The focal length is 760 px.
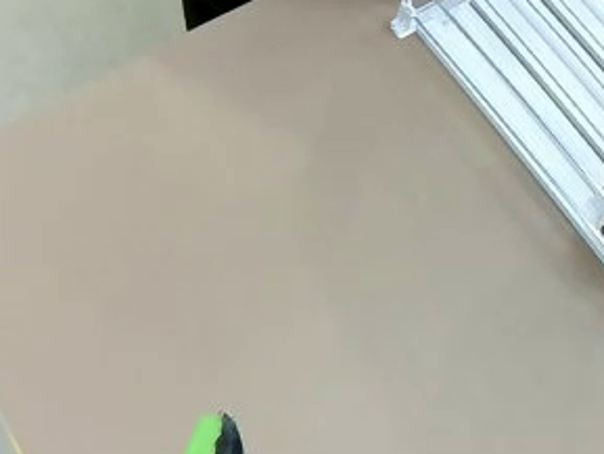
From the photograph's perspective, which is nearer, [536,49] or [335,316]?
[335,316]

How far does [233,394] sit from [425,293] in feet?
0.590

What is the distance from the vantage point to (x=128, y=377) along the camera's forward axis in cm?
59.2

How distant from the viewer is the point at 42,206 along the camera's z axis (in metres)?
0.635

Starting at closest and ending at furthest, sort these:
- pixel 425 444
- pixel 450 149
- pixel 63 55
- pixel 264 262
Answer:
1. pixel 425 444
2. pixel 264 262
3. pixel 450 149
4. pixel 63 55

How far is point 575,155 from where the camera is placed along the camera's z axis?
26.62 inches

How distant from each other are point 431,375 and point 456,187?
17.1 centimetres

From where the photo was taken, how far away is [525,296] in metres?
0.634

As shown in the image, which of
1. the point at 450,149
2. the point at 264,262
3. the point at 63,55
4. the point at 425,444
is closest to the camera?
the point at 425,444

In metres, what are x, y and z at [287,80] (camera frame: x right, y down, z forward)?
(-0.015, -0.134, 0.689)

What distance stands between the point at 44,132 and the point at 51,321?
0.172 metres

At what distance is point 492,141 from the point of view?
68.1 cm

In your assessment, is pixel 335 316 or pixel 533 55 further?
pixel 533 55

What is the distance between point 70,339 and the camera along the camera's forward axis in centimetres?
59.9

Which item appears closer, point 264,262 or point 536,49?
point 264,262

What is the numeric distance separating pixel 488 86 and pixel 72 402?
0.467m

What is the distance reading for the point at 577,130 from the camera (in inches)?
27.01

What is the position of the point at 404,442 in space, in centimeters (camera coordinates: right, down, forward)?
(7.9, 17.3, 58.6)

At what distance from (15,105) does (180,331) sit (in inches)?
47.97

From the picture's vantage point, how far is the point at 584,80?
707 mm

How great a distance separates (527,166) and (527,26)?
0.157 m

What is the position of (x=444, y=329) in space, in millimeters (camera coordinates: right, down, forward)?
(117, 86, 619)

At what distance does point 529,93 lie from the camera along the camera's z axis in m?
0.695
